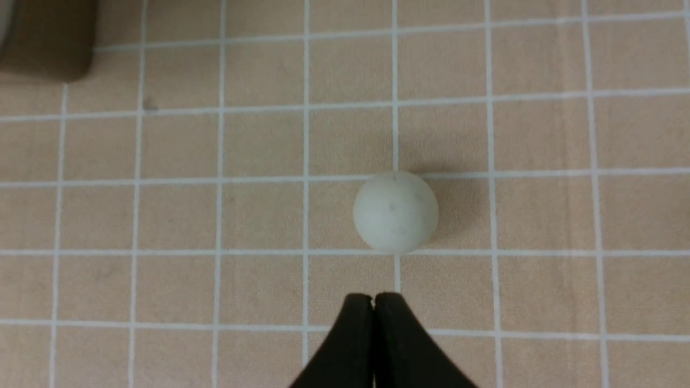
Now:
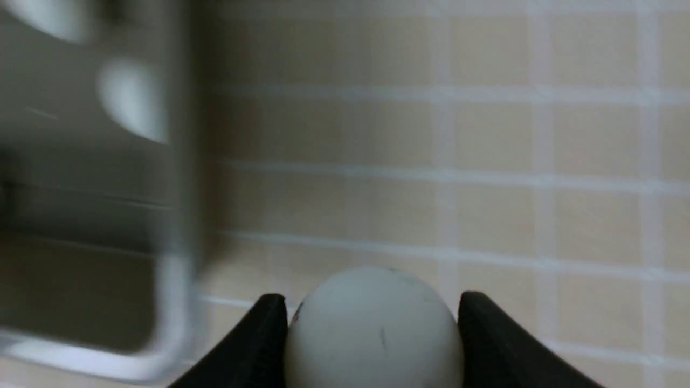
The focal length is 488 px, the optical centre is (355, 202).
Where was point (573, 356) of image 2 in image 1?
[421, 120]
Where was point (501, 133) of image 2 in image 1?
out of view
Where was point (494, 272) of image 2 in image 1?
[345, 53]
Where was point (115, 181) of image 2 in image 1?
out of view
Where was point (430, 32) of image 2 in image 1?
out of view
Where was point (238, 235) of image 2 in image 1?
[99, 48]
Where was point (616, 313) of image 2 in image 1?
[456, 75]
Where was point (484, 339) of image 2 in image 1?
on the gripper
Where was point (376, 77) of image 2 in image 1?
out of view
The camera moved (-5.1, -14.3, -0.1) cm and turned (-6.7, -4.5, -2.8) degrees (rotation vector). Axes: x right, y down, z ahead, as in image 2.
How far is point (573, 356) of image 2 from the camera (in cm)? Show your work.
Same point in image 1: (421, 120)
Lens distortion: small
With the camera's turn undone = (421, 120) rotated by (6.7, 4.5, 2.8) degrees = (468, 63)
Parallax in y = 63 - 356 = -293 px
Pixels from centre = 63 - 202 = -139 px
Depth = (focal length * move down - pixels from centre * move ahead) / parallax = (488 * (-14.3) - (-139) * (-0.1)) / (-293) = (-6978.4 - 13.9) / (-293) = -6992.3 / (-293) = 23.9 cm
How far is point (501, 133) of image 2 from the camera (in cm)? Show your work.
Same point in image 1: out of view, so can't triangulate
Depth by eye ~ 24.0 cm
